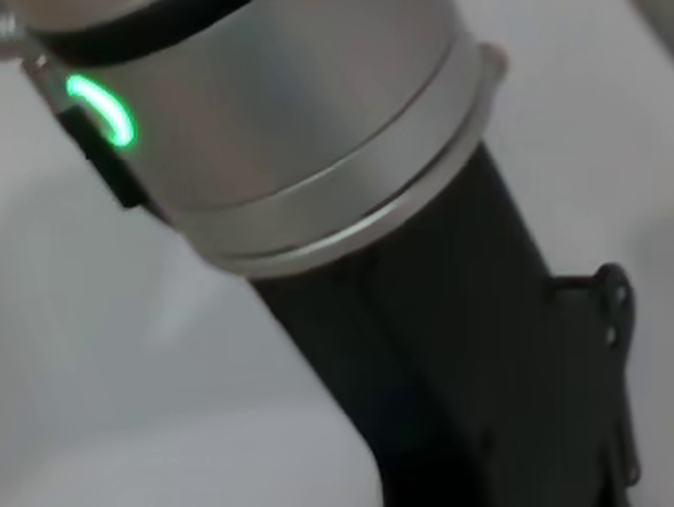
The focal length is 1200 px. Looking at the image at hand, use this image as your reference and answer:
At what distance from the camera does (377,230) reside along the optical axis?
0.204m

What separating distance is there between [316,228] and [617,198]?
0.247m

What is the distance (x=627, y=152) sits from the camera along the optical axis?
43.6 centimetres

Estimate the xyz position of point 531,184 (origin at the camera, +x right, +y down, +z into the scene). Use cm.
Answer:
(7.0, -2.5, 43.7)

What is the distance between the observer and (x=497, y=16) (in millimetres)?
482

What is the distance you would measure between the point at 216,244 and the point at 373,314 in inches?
1.23

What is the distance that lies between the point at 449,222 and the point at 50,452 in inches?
9.60

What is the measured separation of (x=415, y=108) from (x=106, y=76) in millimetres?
50

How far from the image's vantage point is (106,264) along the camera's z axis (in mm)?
455

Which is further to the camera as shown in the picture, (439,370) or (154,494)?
(154,494)

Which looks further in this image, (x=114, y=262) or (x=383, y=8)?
(x=114, y=262)

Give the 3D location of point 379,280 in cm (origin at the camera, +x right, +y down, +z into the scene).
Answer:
(0.8, 0.5, 21.2)

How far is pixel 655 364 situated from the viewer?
39.1 centimetres

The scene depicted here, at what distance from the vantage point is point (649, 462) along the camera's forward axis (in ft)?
1.228

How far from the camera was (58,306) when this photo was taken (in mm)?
449

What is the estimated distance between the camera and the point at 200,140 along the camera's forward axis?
19.4 cm

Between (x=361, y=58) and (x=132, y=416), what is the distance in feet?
0.835

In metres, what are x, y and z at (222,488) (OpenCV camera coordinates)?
(-0.038, 0.077, 0.397)

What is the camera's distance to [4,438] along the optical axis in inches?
16.67

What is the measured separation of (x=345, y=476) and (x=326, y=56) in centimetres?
22.8

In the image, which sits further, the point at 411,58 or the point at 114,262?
the point at 114,262
